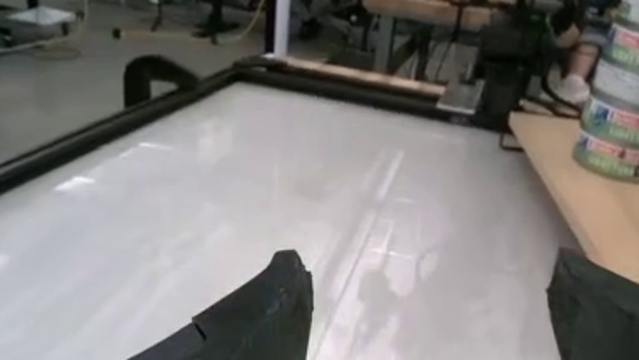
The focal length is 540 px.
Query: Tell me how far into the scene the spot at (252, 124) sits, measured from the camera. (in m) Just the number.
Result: 0.670
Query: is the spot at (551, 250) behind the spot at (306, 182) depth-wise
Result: No
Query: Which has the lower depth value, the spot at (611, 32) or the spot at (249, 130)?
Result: spot at (611, 32)
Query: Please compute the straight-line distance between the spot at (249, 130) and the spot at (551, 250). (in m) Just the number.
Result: 0.367
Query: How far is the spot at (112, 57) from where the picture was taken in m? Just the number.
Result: 3.953
